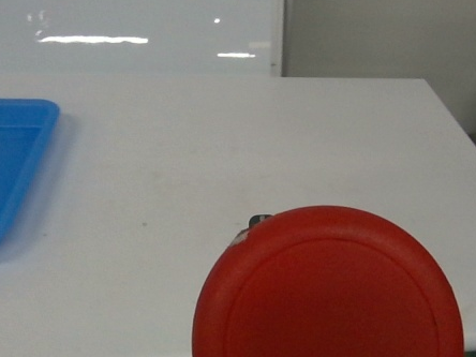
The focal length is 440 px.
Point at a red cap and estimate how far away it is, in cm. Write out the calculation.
Location: (329, 347)
Endpoints: (193, 333), (461, 333)
Span in the image = 461 - 193 = 268 px
Physical span: about 3.9 cm
Distance = focal length * physical span / span in the image = 440 * 3.9 / 268 = 6.4 cm
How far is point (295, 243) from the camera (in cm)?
6.5
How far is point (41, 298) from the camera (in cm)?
39.7
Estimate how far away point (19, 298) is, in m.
0.395
